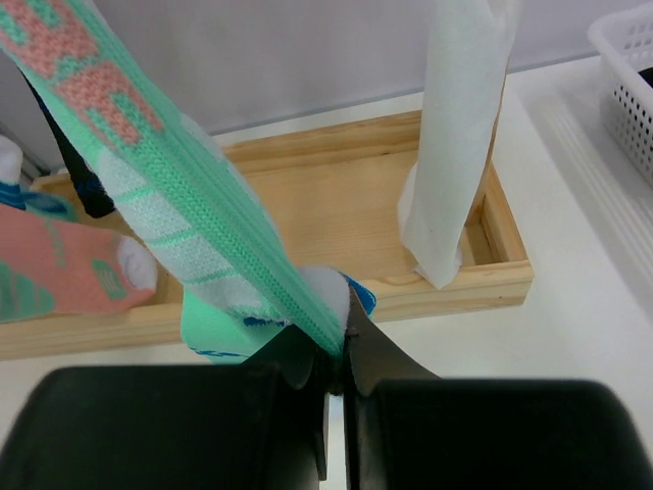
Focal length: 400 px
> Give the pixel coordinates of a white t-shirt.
I can't spot any white t-shirt.
> Quick one: how much further out is the spot at pixel 559,138 than the spot at pixel 609,263? (in m) Use a full sentence.
The additional distance from the camera to the spot at pixel 559,138, beyond the spot at pixel 609,263, is 0.102 m.
> Please verify whether the lens is less than 0.6 m from the spot at pixel 445,345. (Y/N)
Y.
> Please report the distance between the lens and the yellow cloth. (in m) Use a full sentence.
I can't answer that: there isn't a yellow cloth in the photo.
> Is a long white cloth in the frame? (Y/N)
Y.
